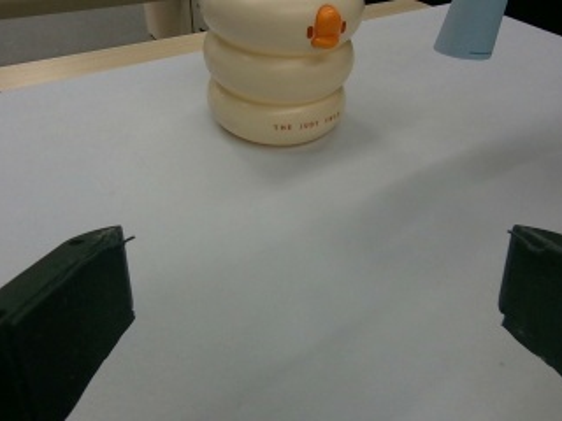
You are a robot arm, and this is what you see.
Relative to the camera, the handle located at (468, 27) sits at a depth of 20.0 centimeters.
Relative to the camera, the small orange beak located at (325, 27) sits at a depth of 21.0 centimeters.
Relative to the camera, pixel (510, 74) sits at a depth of 39.0 centimeters.
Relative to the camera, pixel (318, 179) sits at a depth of 25.5 centimeters.
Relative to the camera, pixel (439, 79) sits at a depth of 37.2 centimeters.
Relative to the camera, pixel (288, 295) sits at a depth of 19.0 centimeters.
